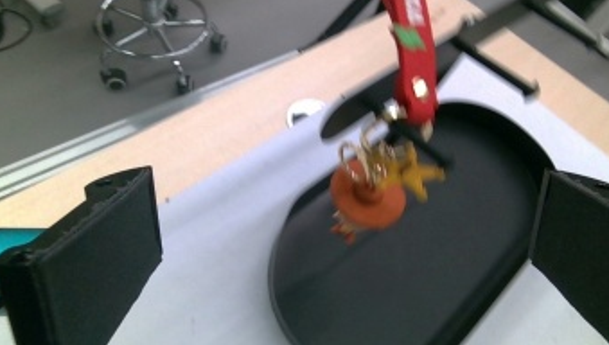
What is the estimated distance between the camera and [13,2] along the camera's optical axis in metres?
1.242

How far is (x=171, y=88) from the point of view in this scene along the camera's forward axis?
1.173 meters

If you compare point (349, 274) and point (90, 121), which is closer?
point (349, 274)

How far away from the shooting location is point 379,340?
0.286 metres

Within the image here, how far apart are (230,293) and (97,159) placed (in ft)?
0.566

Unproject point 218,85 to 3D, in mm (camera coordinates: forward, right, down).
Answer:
(1199, -266, -270)

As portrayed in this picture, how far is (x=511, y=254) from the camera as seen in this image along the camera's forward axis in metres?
0.340

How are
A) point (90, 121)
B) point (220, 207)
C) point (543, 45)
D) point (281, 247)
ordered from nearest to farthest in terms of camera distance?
1. point (281, 247)
2. point (220, 207)
3. point (90, 121)
4. point (543, 45)

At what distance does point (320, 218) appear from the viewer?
0.326 meters

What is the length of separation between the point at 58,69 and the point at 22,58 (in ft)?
0.366

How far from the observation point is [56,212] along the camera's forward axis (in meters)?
0.312

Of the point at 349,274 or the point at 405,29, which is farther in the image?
the point at 349,274

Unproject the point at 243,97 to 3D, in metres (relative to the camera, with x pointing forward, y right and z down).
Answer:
(0.406, -0.064, -0.078)

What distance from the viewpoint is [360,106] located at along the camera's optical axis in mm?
157

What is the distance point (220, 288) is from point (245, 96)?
0.204 meters

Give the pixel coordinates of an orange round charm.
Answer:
(376, 193)

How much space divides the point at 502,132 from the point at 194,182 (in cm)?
30.8

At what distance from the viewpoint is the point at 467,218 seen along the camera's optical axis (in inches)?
13.85
